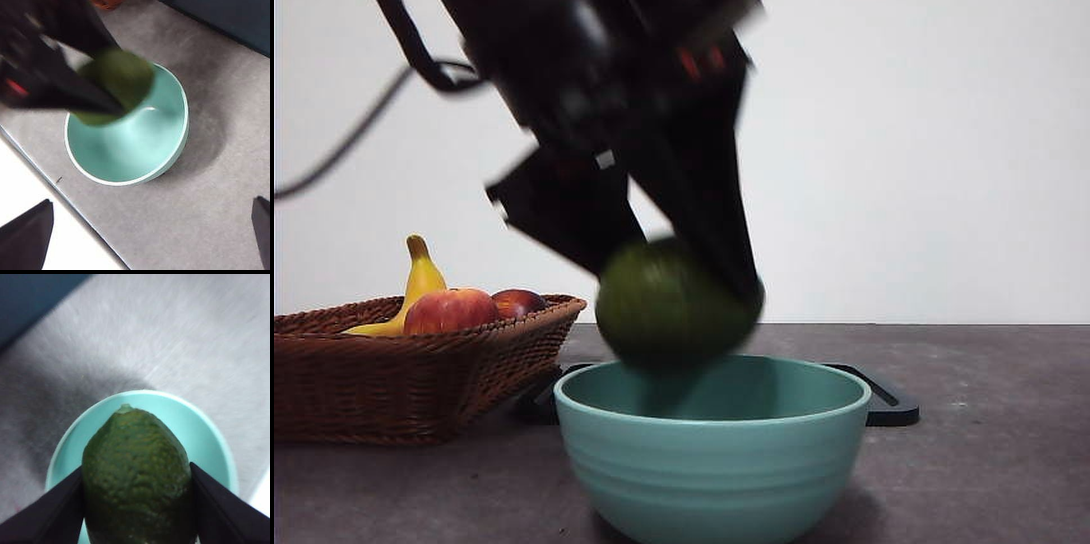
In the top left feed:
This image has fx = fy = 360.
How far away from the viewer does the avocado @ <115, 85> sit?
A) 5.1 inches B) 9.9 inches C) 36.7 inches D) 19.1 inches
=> B
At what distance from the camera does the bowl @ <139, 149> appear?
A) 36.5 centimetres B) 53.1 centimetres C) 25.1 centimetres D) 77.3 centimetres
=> A
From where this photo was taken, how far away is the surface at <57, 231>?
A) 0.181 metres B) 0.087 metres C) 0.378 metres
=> C
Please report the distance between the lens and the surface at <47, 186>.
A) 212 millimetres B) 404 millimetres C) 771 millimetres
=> B
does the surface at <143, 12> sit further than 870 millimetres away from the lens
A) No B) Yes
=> A
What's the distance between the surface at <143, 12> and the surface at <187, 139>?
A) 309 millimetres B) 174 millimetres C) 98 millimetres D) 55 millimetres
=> B
